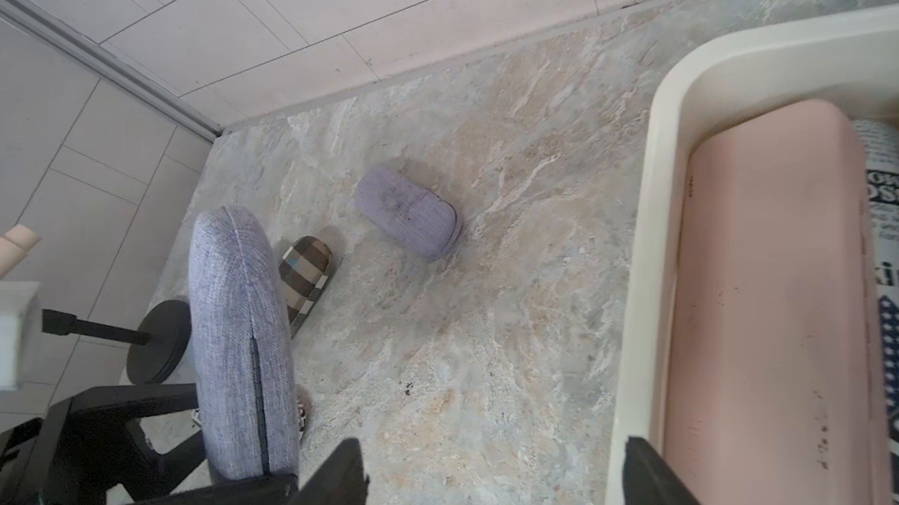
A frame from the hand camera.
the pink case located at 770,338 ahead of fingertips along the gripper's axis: 0.06 meters.
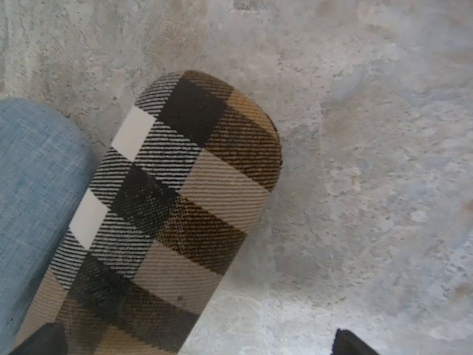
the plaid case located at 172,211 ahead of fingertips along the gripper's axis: 0.02 meters.
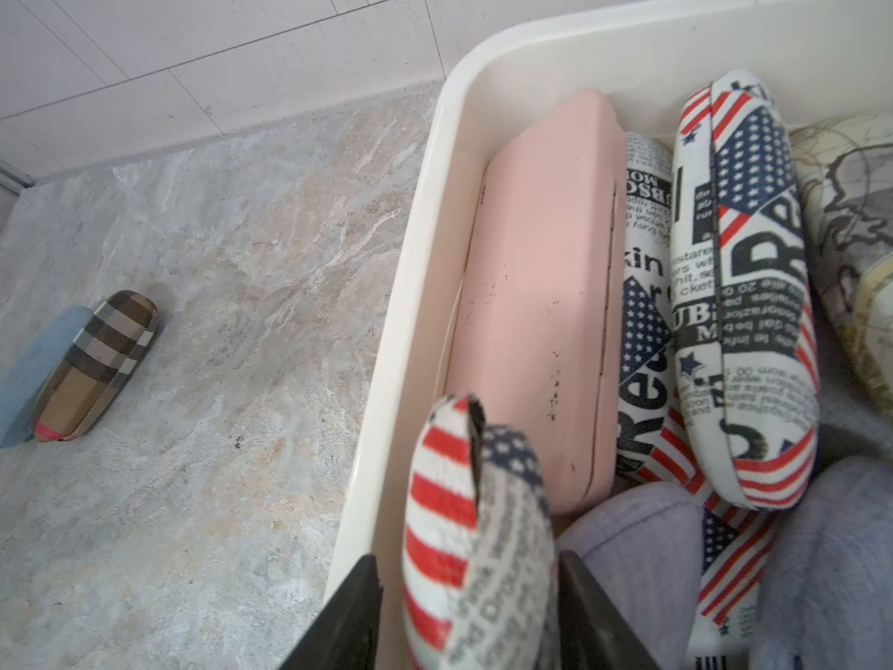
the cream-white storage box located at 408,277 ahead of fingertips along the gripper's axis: 0.08 meters.
